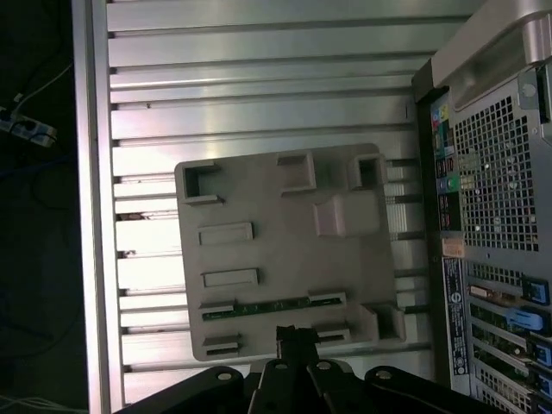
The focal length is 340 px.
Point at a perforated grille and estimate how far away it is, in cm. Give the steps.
Position in the image: (498, 219)
Endpoints: (488, 107), (501, 247)
Size in the image = sqrt((501 - 488)^2 + (247 - 107)^2) = 141 px
Physical size: about 10.9 cm
Depth = focal length * physical size / size in the image = 340 * 10.9 / 141 = 26.3 cm
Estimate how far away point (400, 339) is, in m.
0.32
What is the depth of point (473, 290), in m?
0.31
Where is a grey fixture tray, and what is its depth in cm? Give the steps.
Position in the image: (286, 243)
Endpoints: (184, 262), (389, 240)
Size in the image = sqrt((389 - 184)^2 + (262 - 240)^2) = 206 px
Physical size: about 21.4 cm
Depth = focal length * physical size / size in the image = 340 * 21.4 / 206 = 35.3 cm
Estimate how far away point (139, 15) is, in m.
0.37
